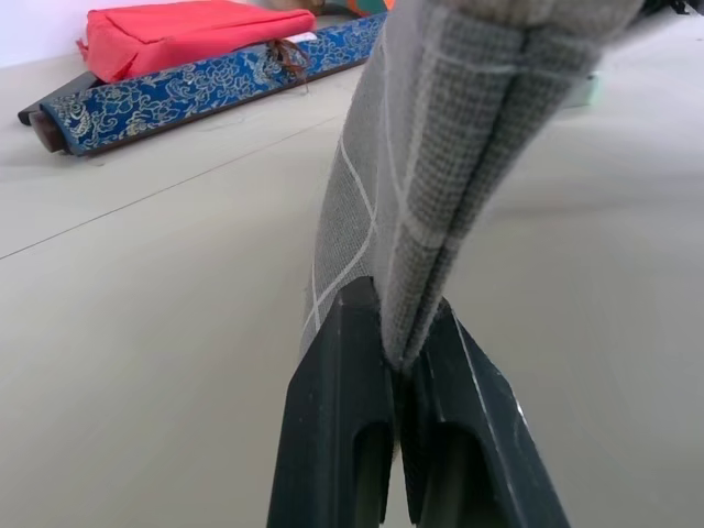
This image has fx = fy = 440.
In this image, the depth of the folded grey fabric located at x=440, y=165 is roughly 5.8 centimeters.
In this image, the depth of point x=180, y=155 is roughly 30.2 centimeters.
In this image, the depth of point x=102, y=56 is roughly 41.8 centimeters.
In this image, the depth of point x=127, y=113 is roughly 31.1 centimeters.
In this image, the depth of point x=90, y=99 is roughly 30.0 centimeters.
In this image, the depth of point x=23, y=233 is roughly 23.4 centimeters.
